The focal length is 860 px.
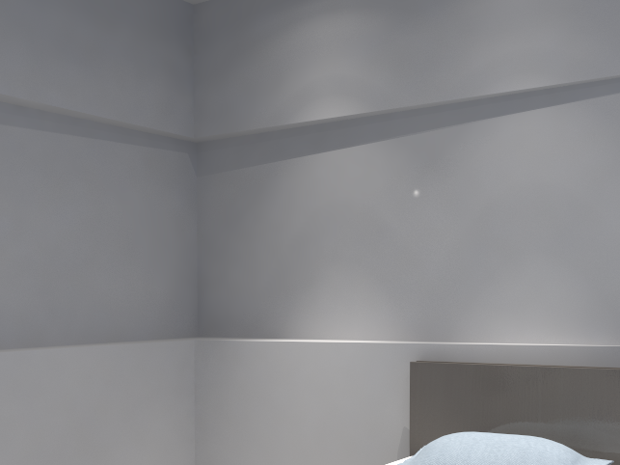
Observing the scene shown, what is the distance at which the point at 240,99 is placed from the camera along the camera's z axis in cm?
456

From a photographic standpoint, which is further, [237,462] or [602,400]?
[237,462]

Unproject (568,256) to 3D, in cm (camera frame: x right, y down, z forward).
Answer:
(109, 10, 363)

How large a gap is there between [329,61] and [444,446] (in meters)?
2.03

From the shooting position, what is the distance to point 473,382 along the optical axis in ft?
11.8

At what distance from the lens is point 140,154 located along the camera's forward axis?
14.8ft

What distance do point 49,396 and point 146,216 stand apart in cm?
116

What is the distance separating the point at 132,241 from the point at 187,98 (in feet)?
2.84

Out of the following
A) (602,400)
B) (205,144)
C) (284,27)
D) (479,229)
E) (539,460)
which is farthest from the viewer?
(205,144)

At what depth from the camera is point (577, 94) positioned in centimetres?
365

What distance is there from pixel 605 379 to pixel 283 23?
2375 mm

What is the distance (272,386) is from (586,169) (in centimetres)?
179

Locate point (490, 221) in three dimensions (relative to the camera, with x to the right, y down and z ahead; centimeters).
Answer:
(81, -5, 384)

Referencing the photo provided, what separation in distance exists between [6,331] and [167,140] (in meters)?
1.43

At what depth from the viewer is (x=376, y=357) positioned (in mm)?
3942

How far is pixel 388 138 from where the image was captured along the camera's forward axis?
4.16 m

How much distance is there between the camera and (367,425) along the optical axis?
394cm

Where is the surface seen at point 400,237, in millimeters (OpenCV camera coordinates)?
(433, 26, 4090)

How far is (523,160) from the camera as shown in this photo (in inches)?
148

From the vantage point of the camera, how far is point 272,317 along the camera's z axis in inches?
177

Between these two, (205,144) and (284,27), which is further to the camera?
(205,144)

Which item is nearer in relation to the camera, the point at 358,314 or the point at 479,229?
the point at 479,229

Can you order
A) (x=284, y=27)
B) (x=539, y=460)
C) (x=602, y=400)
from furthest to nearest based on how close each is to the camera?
(x=284, y=27), (x=602, y=400), (x=539, y=460)
